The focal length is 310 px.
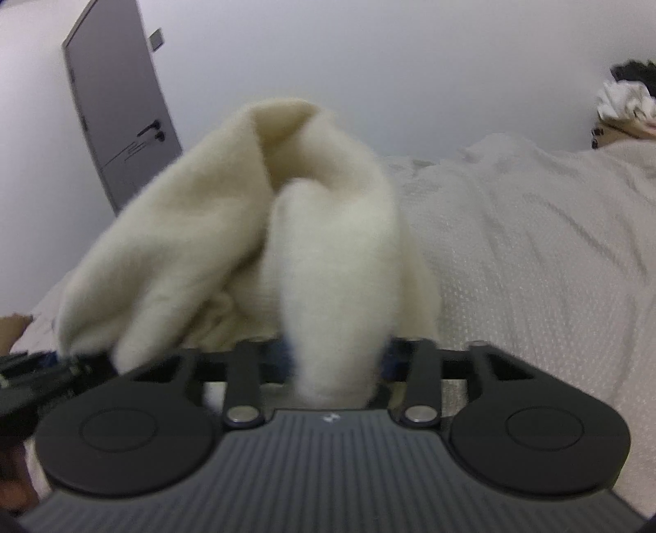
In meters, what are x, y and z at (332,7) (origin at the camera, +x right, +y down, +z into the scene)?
(-0.008, -0.768, 0.707)

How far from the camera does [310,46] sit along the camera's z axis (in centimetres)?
80.3

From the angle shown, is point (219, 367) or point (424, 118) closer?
point (219, 367)

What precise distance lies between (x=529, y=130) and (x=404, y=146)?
396mm

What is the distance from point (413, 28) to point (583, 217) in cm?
75.7

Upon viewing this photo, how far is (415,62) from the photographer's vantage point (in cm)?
73.1

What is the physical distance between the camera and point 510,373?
0.073 metres

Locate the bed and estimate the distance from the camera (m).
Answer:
(533,254), 0.229 m

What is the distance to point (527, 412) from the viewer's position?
0.169 ft

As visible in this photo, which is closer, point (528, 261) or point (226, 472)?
point (226, 472)

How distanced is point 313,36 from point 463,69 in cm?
46.6

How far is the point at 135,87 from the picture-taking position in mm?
1030

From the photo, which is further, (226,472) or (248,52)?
(248,52)

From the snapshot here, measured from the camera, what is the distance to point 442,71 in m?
0.718

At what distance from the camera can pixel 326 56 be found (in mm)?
808

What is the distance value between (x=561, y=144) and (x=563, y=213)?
0.683m

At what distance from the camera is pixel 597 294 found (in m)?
0.162

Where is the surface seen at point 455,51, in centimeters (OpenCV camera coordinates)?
(33.5, -58.3, 66.9)
